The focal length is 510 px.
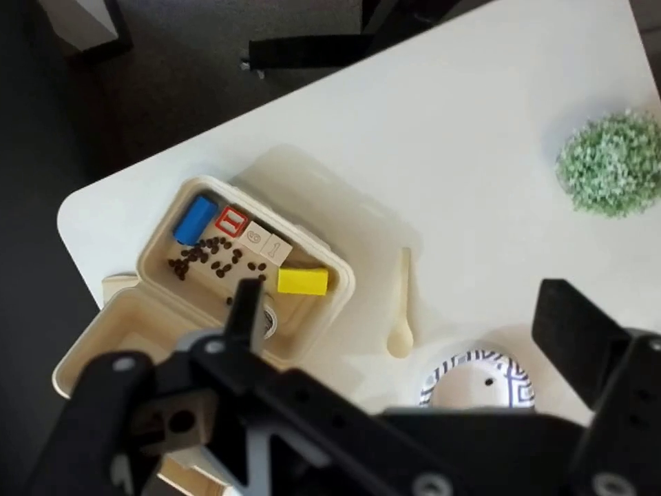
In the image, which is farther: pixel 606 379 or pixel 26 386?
pixel 26 386

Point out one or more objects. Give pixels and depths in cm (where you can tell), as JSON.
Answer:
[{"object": "coffee pod", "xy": [270, 322]}, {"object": "blue block", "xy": [195, 220], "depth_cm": 60.3}, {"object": "yellow block", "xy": [302, 280], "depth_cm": 61.8}]

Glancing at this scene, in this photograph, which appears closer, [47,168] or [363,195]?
[363,195]

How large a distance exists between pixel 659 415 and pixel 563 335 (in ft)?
0.19

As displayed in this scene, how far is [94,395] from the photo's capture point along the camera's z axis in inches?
3.71

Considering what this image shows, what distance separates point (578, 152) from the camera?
0.58 m

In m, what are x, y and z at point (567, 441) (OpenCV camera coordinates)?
(0.041, 0.034, 0.090)

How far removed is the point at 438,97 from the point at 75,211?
47.3 centimetres

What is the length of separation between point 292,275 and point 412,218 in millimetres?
172

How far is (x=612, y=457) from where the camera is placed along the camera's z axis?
0.249 feet

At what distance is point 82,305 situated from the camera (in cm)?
87.5

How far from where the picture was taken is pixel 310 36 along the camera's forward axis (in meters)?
1.24

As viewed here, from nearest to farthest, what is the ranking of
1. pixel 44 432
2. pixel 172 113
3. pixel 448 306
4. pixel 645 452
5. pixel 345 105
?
pixel 645 452 < pixel 345 105 < pixel 448 306 < pixel 44 432 < pixel 172 113

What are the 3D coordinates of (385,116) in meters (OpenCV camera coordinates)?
(0.068, -0.163, 0.631)

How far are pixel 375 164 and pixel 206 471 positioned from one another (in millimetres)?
409

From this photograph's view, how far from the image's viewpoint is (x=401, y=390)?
688 millimetres

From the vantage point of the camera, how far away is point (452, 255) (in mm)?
665

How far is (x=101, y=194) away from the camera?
616mm
